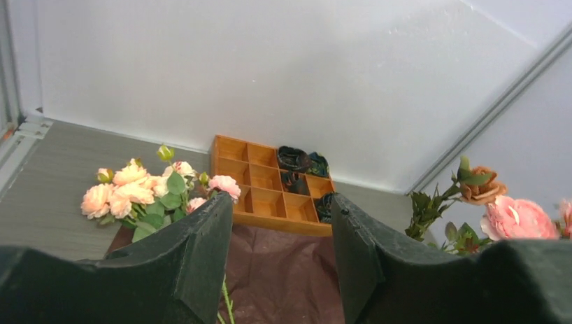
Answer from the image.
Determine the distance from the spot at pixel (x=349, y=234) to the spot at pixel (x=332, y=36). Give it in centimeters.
About 66.3 centimeters.

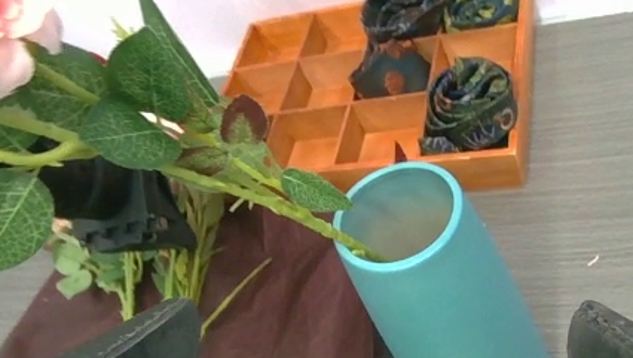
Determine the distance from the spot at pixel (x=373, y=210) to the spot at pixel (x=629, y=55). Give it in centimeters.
About 40.8 centimeters.

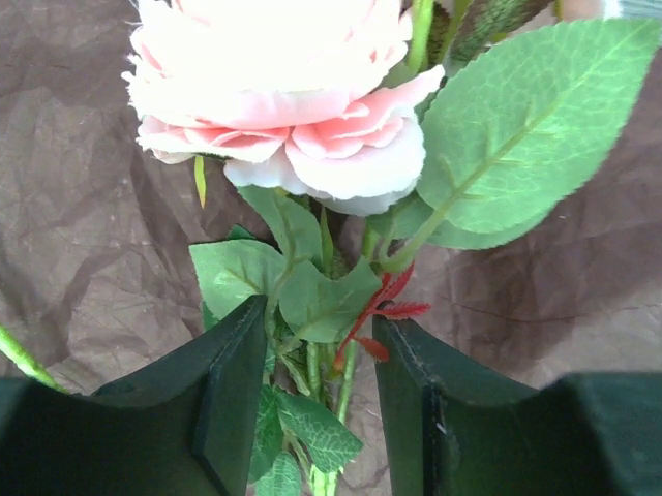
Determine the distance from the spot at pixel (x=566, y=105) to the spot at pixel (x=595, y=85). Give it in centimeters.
About 0.6 centimeters.

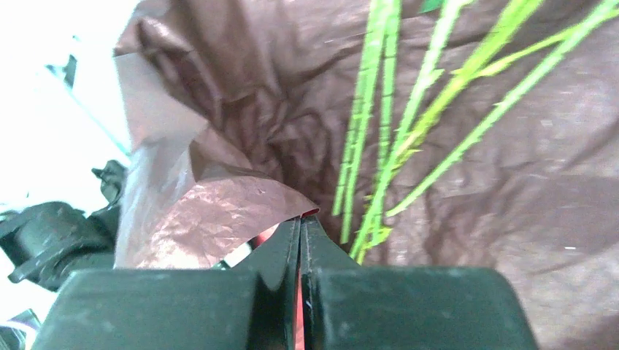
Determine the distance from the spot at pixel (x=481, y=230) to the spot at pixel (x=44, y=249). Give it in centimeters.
About 39.4 centimeters.

